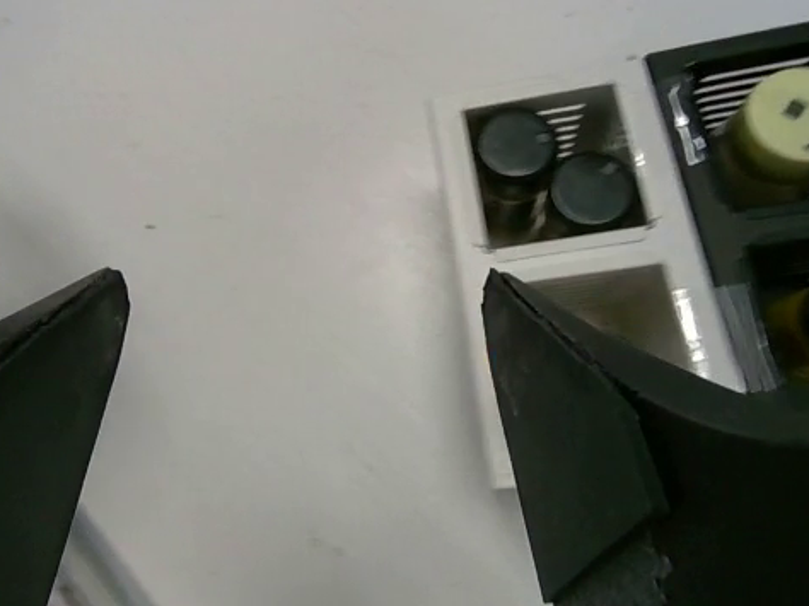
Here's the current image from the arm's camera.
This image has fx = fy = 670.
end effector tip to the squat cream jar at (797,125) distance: 0.266 metres
